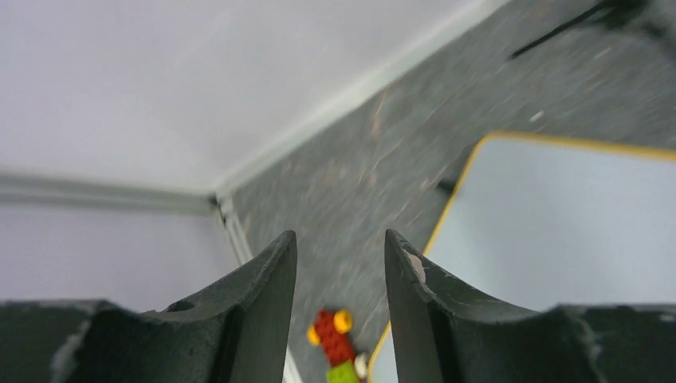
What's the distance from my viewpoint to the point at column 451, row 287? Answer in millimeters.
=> 86mm
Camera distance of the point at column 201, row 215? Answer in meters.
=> 0.571m
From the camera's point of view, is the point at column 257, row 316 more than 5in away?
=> no
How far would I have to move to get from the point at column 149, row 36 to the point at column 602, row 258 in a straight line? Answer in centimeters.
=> 50.2cm
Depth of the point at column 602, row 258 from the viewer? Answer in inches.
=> 14.8in
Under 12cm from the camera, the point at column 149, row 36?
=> no
